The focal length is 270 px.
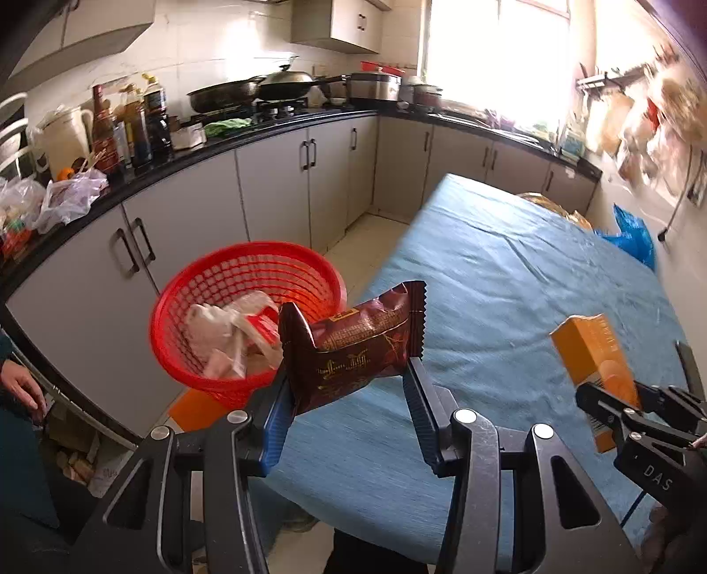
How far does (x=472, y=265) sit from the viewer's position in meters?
0.32

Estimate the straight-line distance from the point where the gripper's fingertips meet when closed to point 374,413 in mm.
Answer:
75

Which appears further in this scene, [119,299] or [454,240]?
[119,299]

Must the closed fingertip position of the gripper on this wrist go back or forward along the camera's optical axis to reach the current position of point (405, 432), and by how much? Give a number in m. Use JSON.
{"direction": "forward", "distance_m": 0.042}

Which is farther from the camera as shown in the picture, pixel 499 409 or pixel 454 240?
pixel 454 240

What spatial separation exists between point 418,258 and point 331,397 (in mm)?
249

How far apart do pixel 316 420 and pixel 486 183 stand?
5.495 ft

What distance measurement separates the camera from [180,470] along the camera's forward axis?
0.193ft

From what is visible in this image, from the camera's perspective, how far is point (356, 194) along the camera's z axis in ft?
5.29

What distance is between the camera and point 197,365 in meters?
0.27

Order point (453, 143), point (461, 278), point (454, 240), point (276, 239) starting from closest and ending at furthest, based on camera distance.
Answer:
point (461, 278) < point (454, 240) < point (276, 239) < point (453, 143)

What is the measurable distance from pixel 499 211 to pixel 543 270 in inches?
7.53

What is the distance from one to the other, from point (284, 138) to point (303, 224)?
0.43 meters

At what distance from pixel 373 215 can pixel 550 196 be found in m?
1.24

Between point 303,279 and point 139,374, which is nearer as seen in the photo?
point 303,279

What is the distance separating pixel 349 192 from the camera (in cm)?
152.3

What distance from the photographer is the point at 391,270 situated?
11.88 inches

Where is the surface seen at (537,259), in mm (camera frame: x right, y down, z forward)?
(292, -54, 355)

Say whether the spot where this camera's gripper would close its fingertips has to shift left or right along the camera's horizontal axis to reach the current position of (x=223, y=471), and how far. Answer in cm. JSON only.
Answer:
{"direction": "left", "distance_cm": 3.3}

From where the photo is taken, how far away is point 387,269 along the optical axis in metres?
0.30

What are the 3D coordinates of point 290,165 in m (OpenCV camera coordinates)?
(-0.242, -0.500, 0.962)

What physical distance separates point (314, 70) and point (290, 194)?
125.7 centimetres

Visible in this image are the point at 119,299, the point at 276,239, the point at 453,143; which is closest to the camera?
the point at 119,299

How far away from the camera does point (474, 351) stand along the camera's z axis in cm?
22.6

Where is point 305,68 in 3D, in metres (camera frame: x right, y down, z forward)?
(-0.317, -1.551, 1.377)

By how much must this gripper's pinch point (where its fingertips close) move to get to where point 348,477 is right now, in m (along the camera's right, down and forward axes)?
(-0.002, 0.084, 0.016)

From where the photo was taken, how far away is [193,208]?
25.60 inches
